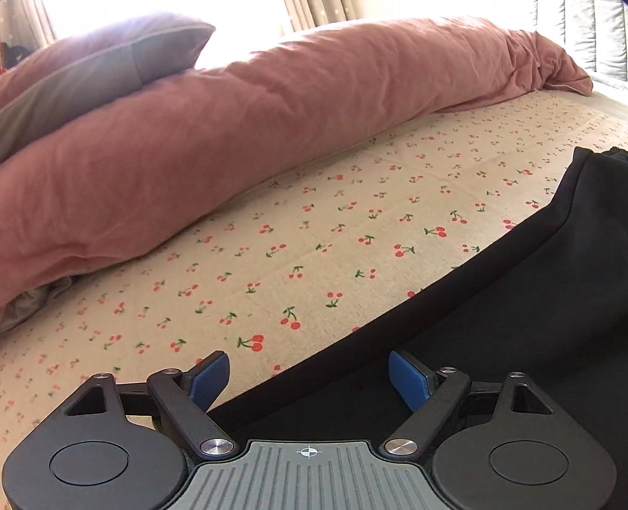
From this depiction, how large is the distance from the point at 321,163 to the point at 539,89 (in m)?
0.674

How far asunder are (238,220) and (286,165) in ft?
0.275

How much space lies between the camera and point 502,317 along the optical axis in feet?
0.476

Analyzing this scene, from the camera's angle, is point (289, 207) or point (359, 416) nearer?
point (359, 416)

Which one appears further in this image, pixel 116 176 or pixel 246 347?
pixel 116 176

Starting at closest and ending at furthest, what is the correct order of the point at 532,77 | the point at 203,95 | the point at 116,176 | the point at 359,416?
the point at 359,416 → the point at 116,176 → the point at 203,95 → the point at 532,77

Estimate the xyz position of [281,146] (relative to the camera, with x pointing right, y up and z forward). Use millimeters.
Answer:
(-34, 115, 319)

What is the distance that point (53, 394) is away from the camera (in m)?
0.169

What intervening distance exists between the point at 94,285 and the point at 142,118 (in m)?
0.184

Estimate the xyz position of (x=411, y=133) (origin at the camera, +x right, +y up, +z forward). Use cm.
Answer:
(13.7, 17.4, 40.8)

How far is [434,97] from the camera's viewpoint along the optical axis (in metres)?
0.418

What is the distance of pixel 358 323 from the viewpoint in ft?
0.569

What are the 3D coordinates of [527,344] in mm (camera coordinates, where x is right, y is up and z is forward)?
(105, -41, 123)

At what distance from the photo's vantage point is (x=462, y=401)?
0.263 ft

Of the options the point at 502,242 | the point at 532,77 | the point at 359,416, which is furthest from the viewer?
the point at 532,77

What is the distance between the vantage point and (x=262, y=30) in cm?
176.2

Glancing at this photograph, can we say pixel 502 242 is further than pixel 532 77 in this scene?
No

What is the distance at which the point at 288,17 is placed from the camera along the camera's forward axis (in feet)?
5.531

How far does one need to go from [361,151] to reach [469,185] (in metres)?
0.161

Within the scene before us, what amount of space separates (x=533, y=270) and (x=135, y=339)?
0.280 m

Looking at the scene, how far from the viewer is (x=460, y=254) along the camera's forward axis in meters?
0.196

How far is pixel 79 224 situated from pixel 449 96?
54.0 cm

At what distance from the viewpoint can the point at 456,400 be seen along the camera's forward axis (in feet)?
0.249
